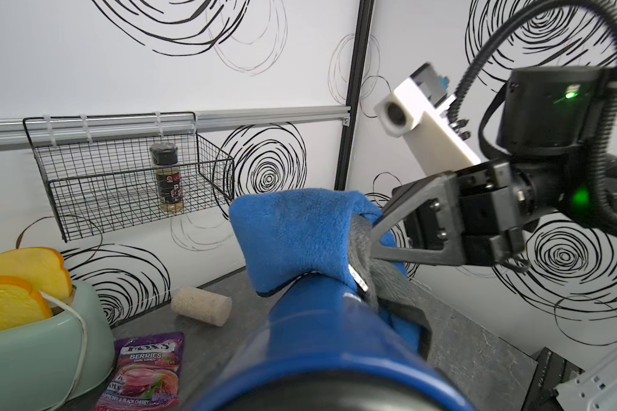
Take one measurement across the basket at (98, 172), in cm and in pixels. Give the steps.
Physical size ~ 21.3 cm
Opposite edges: (121, 115), (147, 222)
Apparent size = sqrt((147 - 121)**2 + (222 - 115)**2) = 110 px
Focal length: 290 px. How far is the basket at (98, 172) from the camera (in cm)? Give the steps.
Distance from the camera = focal length * physical size / apparent size = 290 * 21.3 / 110 = 56.2 cm
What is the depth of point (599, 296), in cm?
63.2
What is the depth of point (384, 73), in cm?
87.2
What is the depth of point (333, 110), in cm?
90.8
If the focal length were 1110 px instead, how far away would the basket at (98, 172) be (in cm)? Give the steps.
Distance from the camera = focal length * physical size / apparent size = 1110 * 21.3 / 110 = 214.9 cm
